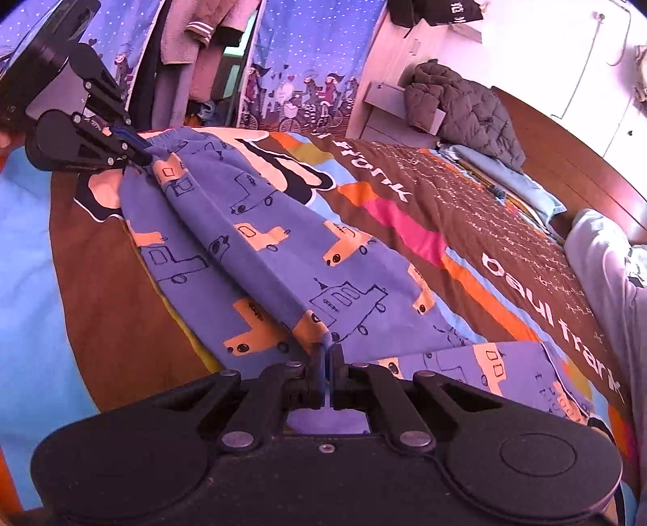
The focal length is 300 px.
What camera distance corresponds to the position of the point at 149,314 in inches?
6.27

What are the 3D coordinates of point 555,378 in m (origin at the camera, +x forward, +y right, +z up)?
(0.274, 0.277, -0.121)

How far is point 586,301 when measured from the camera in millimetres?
584

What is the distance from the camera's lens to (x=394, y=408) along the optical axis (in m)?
0.07

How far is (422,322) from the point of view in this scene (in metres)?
0.25

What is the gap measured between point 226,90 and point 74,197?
1.35 metres

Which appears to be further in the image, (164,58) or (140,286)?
(164,58)

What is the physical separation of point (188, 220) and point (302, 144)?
375 millimetres

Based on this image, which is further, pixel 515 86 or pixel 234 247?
pixel 515 86

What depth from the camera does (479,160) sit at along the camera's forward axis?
121.6 cm

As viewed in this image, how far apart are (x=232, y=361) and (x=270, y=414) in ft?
0.33

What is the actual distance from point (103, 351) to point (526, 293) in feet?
1.83

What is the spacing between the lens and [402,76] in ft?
4.63

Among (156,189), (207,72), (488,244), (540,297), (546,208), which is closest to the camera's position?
(156,189)

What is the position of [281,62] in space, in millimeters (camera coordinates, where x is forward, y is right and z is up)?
(804, -152, 713)

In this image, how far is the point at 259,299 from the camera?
18.5 centimetres

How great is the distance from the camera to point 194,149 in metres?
0.27
